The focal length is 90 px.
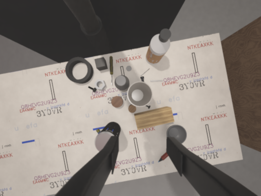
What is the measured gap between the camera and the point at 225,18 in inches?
49.77

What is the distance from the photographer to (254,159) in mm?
1260

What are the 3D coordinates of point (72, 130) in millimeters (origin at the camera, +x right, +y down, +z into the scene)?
(-246, 136, 391)

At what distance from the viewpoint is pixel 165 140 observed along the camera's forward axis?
0.390 meters

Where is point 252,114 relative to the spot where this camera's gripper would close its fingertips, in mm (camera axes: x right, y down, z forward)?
(549, 18, 304)

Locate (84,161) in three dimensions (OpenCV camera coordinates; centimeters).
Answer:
(-19.5, 26.8, 39.1)

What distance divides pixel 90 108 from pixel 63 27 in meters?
0.583

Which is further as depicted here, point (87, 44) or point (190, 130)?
point (87, 44)

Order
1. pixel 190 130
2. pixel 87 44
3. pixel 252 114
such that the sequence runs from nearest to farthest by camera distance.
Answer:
pixel 190 130
pixel 252 114
pixel 87 44

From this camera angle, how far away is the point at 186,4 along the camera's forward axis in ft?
4.156

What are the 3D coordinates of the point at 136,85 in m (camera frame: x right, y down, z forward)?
(0.021, -0.042, 0.322)

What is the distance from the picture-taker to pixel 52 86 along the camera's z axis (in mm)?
392

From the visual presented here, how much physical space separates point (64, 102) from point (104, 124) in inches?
7.71

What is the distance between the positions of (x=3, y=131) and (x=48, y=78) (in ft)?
0.978

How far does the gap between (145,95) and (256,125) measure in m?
0.539

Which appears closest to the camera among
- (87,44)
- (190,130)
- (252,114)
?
(190,130)

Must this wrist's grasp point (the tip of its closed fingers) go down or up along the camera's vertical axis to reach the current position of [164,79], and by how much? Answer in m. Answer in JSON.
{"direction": "up", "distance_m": 0.141}

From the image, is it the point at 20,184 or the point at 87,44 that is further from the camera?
the point at 87,44

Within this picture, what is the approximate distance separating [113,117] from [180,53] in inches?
15.51

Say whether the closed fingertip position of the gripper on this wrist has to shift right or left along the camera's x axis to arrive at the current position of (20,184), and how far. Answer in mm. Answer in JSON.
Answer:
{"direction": "left", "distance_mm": 486}

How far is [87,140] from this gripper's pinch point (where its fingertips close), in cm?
35.6

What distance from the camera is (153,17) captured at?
2.086 feet

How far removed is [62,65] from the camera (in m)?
0.392

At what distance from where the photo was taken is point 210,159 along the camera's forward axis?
1.275 ft

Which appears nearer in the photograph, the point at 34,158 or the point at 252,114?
the point at 34,158

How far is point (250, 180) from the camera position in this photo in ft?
4.134

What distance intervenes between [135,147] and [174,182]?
35.9cm
